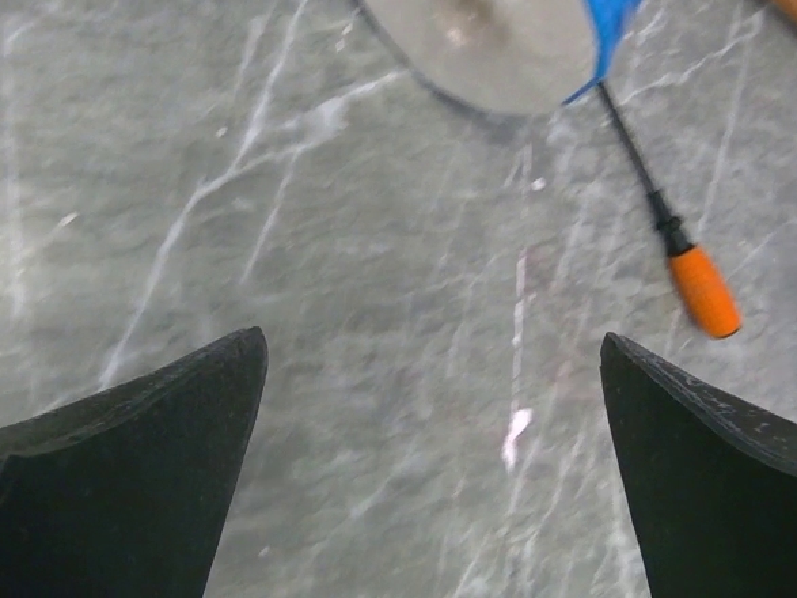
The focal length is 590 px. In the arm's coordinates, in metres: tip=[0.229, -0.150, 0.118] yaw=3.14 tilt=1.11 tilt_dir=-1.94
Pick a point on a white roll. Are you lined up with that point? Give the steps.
White roll: pixel (478, 7)
Where the gripper would land if it went straight down: (281, 338)
Gap right in the picture ≈ 0.048 m
Gap up in the picture ≈ 0.127 m
Picture right, in the arm's axes = (cos(yaw), sin(yaw)) = (cos(3.14), sin(3.14)) = (-1.000, 0.002)
Picture up, in the arm's axes = (-sin(yaw), cos(yaw)) = (-0.002, -1.000)
Move = gap right · picture right + gap up · picture up = 0.048 · (-1.000, 0.002) + 0.127 · (-0.002, -1.000) = (-0.048, -0.127) m
New position = tip + move = (0.229, -0.150) + (-0.048, -0.127) = (0.181, -0.277) m
Length of the move = √((-0.048)² + (-0.127)²) = 0.136 m
Lined up (within 0.02 m)? 0.136 ≥ 0.02, so no
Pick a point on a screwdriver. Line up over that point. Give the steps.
Screwdriver: pixel (706, 295)
Where the gripper would land if it went straight down: (281, 338)
Gap right in the picture ≈ 0.260 m
Gap up in the picture ≈ 0.027 m
Picture right, in the arm's axes = (cos(yaw), sin(yaw)) = (cos(3.14), sin(3.14)) = (-1.000, 0.002)
Picture up, in the arm's axes = (-sin(yaw), cos(yaw)) = (-0.002, -1.000)
Move = gap right · picture right + gap up · picture up = 0.260 · (-1.000, 0.002) + 0.027 · (-0.002, -1.000) = (-0.260, -0.026) m
New position = tip + move = (0.229, -0.150) + (-0.260, -0.026) = (-0.031, -0.176) m
Length of the move = √((-0.260)² + (-0.026)²) = 0.261 m
Already lined up (within 0.02 m)? 0.261 ≥ 0.02, so no
